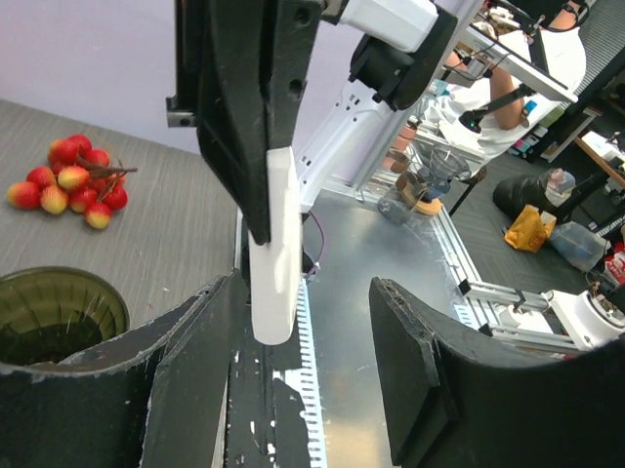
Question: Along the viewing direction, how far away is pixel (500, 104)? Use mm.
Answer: roughly 1347 millimetres

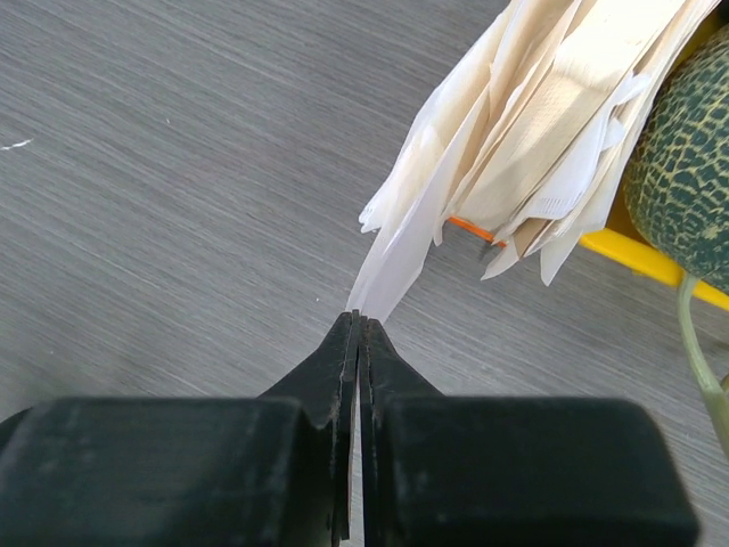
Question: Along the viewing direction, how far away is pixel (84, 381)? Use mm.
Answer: roughly 315 millimetres

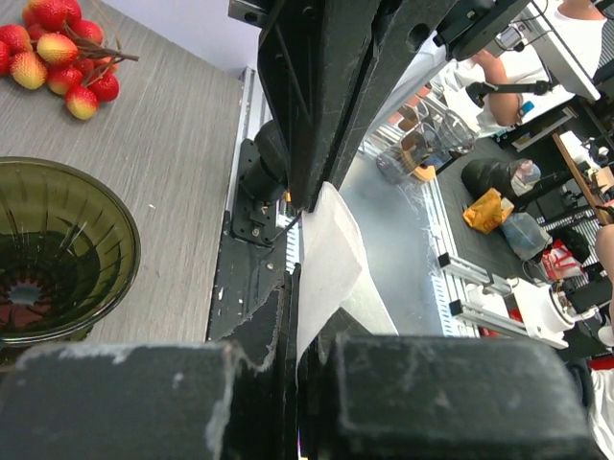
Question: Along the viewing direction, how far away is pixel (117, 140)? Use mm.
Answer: roughly 498 millimetres

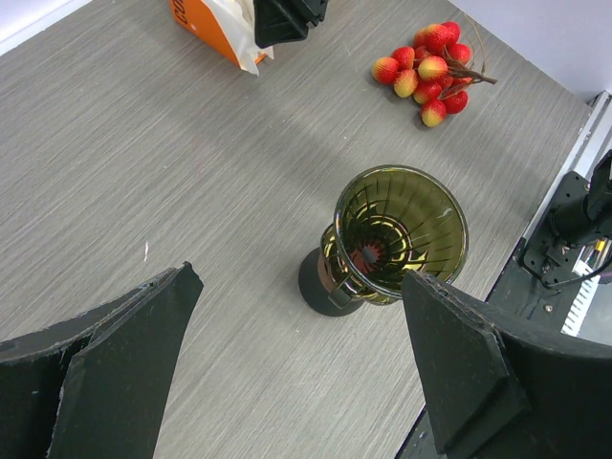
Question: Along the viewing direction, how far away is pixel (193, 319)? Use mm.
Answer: roughly 428 millimetres

